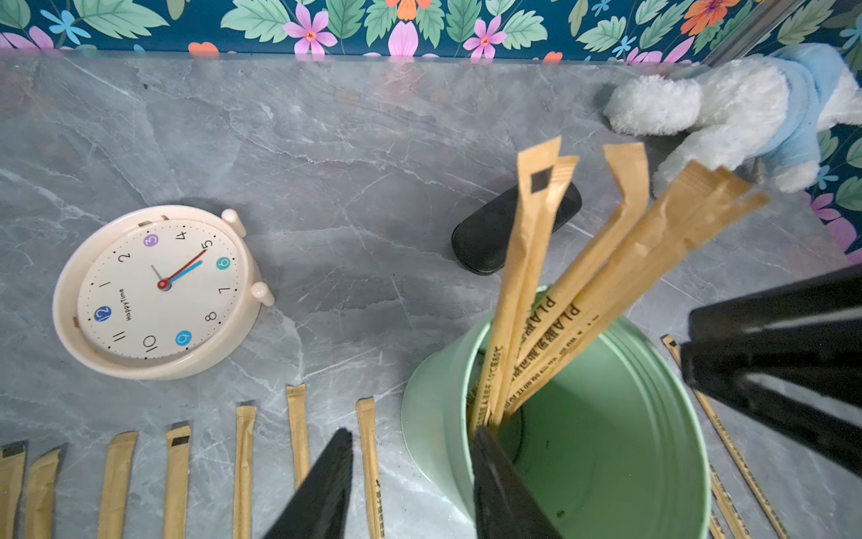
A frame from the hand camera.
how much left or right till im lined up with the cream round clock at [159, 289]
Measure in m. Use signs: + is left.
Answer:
0.192
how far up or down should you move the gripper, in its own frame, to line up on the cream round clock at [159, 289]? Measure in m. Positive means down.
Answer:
0.025
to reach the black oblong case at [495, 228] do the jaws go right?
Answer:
Yes
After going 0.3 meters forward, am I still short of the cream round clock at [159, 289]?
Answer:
No
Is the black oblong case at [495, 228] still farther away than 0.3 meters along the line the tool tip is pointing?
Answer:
No
